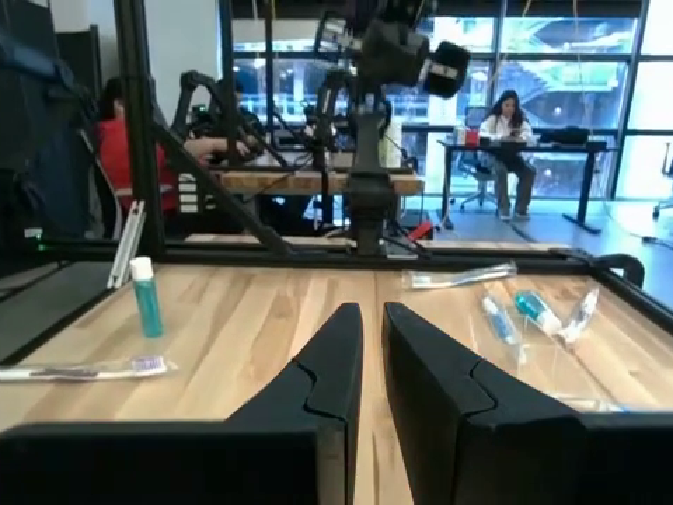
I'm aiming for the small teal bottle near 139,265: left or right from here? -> Left, that's it.
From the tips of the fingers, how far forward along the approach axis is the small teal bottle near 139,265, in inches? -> 14.1 inches ahead.
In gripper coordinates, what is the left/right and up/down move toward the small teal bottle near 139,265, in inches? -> It's 8.8 inches to the left and 5.3 inches down.
